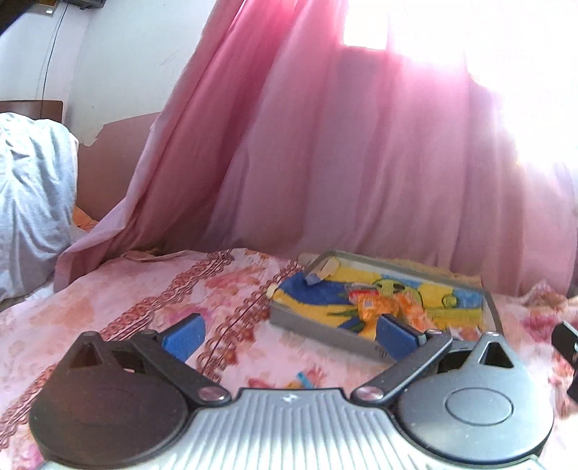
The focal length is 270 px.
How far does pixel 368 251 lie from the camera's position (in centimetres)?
64.7

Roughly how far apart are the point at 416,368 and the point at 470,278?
2.134ft

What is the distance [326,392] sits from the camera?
6.2 centimetres

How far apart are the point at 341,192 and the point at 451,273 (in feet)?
1.139

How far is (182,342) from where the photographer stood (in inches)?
4.15

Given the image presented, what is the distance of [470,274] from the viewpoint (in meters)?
0.582

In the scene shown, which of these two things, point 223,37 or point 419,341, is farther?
point 223,37

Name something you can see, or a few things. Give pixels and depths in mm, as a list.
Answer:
- pink curtain (325,163): 605 mm
- small blue wrapper (305,380): 281 mm
- grey tray (318,327): 338 mm

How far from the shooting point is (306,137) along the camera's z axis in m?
0.564

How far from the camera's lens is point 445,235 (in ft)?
1.845

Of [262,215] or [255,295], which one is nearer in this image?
[255,295]

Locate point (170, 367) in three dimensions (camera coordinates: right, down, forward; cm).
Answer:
(-3.6, 3.5, 6.9)

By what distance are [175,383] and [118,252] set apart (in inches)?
23.64

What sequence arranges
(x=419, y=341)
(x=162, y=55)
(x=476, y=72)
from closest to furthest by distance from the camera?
(x=419, y=341) < (x=476, y=72) < (x=162, y=55)

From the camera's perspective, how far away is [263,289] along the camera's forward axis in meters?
0.442

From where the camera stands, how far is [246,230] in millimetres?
622

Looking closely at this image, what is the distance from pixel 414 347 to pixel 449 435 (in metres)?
0.057

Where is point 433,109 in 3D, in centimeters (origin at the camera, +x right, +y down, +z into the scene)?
(30.7, -30.6, 45.9)
